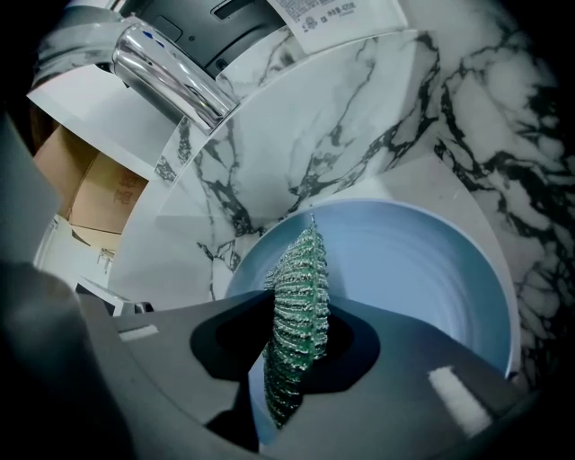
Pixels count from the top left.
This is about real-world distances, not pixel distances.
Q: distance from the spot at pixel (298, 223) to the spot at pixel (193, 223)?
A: 162 mm
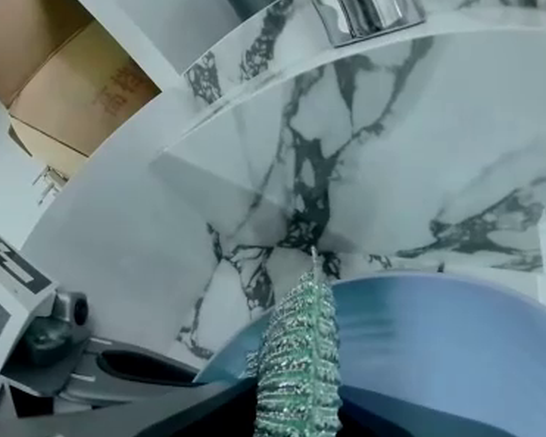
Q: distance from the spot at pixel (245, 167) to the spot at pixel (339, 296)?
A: 101 mm
